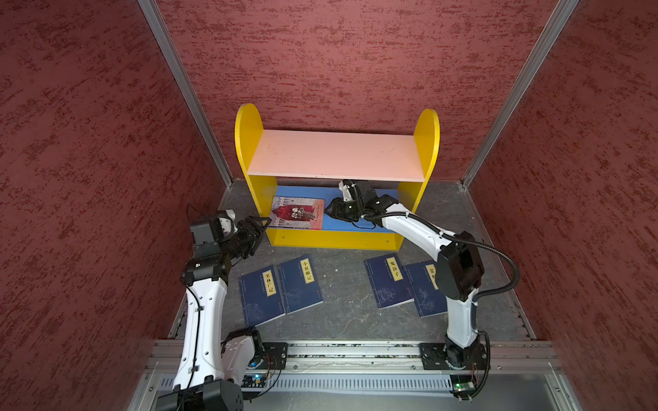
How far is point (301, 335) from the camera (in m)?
0.796
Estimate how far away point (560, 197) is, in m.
0.752
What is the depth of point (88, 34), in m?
0.561
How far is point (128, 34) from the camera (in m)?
0.669
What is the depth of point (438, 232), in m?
0.554
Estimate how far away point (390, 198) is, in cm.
67.6
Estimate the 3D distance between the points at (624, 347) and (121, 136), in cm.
134.0
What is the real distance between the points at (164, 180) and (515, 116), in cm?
127.2
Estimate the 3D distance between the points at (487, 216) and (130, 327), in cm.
134.3
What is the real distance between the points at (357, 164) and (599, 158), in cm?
62.1
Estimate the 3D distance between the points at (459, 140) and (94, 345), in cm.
136.5
